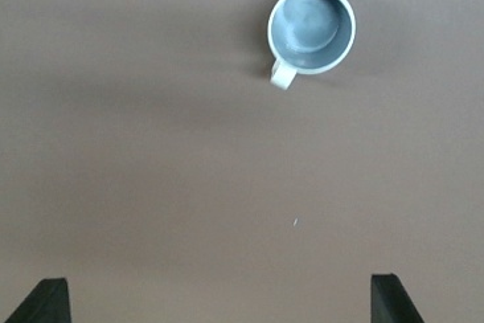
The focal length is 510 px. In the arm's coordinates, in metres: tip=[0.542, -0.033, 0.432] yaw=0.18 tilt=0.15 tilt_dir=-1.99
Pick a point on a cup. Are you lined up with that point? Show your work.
Cup: at (312, 29)
Going straight down, the gripper lands at: (273, 60)
Gap right in the picture ≈ 0.044 m
Gap up in the picture ≈ 0.035 m
Picture right, in the arm's axes = (cos(yaw), sin(yaw)) = (cos(0.18), sin(0.18)) = (0.984, 0.179)
Picture up, in the arm's axes = (-sin(yaw), cos(yaw)) = (-0.179, 0.984)
Move = gap right × picture right + gap up × picture up = 0.044 × (0.984, 0.179) + 0.035 × (-0.179, 0.984) = (0.037, 0.042) m
Target = tip + move = (0.542, -0.033) + (0.037, 0.042) = (0.579, 0.009) m
Distance to move = √(0.037² + 0.042²) = 0.056 m
Lined up (within 0.02 m)? 0.056 ≥ 0.02, so no
